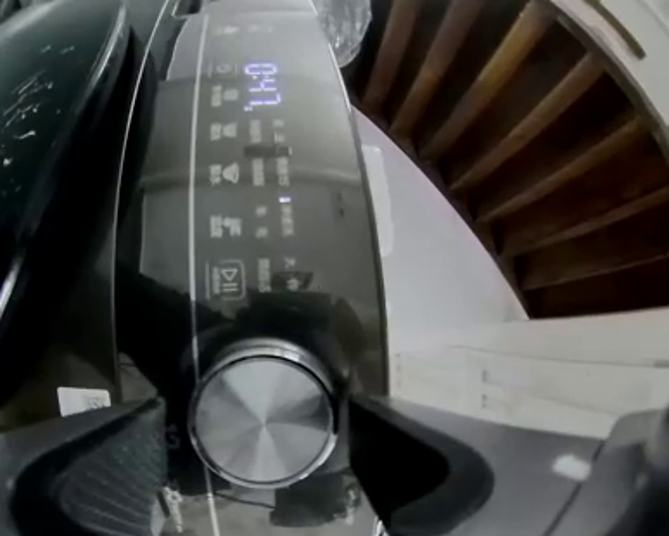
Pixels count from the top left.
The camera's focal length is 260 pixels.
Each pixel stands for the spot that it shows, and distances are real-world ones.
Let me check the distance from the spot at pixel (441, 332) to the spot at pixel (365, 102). Just about 165 cm.
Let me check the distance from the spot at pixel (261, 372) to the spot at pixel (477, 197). Just about 200 cm.
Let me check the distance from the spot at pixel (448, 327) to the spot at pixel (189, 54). Just about 193 cm.
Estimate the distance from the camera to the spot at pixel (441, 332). About 176 cm.
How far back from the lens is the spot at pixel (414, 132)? Around 175 cm.
